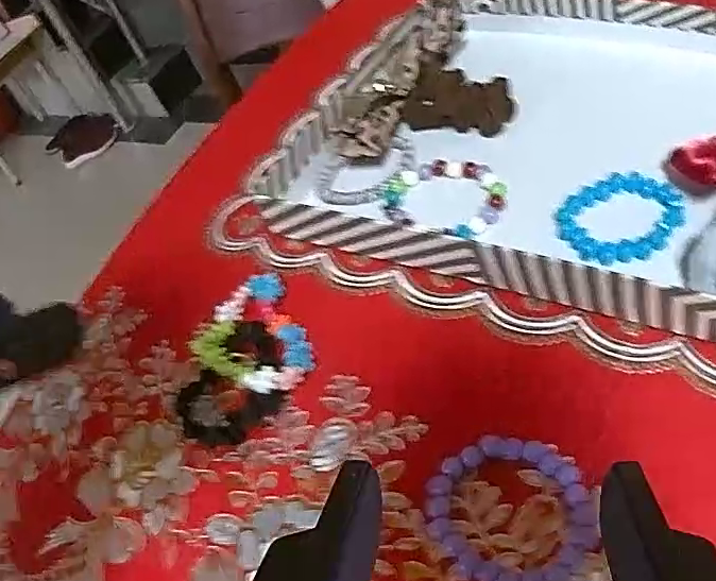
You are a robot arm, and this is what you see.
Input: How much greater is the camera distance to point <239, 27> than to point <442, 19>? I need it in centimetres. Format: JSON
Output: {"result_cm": 68.4}
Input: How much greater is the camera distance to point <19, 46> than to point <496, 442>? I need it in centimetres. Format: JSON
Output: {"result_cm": 193.2}
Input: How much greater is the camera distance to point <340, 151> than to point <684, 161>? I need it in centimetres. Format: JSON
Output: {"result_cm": 12.0}
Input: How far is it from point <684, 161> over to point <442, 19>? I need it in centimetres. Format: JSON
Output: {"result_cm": 19.2}
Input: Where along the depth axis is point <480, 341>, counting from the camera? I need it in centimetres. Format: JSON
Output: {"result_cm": 30.4}
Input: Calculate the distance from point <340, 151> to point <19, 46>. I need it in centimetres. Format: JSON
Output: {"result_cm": 238.6}
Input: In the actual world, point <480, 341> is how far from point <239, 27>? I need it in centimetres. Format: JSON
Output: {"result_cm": 96.5}
